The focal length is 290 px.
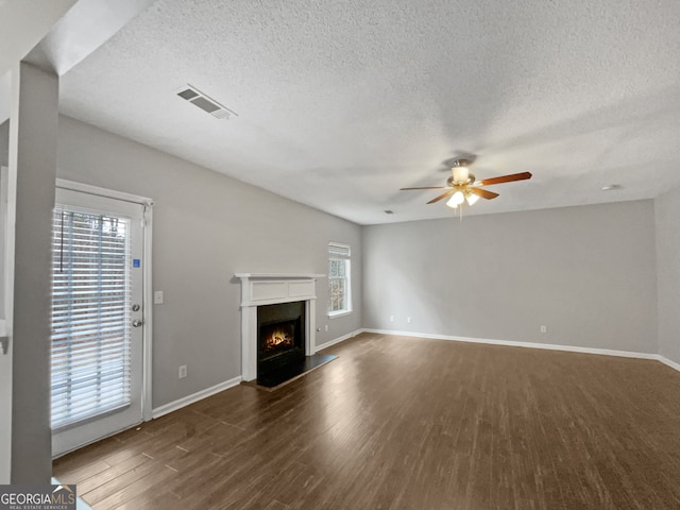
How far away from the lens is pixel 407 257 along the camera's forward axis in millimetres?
6945

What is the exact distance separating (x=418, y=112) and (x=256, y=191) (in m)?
2.70

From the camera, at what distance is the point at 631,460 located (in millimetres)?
2279

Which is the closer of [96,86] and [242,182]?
[96,86]

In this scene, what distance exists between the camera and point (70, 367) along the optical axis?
7.61 feet

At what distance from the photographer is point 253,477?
2.07 m

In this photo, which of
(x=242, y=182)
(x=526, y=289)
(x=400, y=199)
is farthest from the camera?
(x=526, y=289)

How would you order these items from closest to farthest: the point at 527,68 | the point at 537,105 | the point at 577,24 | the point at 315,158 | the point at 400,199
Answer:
the point at 577,24, the point at 527,68, the point at 537,105, the point at 315,158, the point at 400,199

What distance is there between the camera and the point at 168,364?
3.05 metres

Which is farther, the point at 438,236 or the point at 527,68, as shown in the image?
the point at 438,236

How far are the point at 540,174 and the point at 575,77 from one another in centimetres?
214

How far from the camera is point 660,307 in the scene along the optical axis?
4.79 metres

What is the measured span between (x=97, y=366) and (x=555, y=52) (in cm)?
401

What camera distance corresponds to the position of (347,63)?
1.77 m

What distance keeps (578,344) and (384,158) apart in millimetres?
5197

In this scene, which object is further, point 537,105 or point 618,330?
point 618,330

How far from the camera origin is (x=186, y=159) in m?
3.29

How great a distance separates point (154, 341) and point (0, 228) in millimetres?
1479

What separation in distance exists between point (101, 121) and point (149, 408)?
2.67m

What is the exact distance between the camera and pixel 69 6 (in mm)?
1091

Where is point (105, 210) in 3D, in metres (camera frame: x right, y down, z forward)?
(-2.08, -0.39, 2.59)

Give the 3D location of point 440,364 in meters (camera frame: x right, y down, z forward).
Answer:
(1.61, 1.76, 4.68)

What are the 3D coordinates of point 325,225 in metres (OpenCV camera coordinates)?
(-0.29, -0.60, 6.00)
